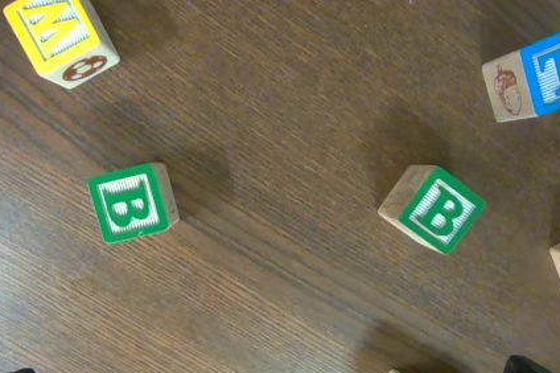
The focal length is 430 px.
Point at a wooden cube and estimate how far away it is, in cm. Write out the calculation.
Position in the image: (540, 78)
Endpoints: (530, 45), (556, 110)
Apparent size = √((556 - 530)² + (110 - 45)²) = 70 px
Real size ≈ 3.0 cm
Distance = focal length · real size / apparent size = 430 · 3.0 / 70 = 18.4 cm
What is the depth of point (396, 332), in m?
0.232
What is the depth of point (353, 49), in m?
0.208
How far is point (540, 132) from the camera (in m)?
0.217
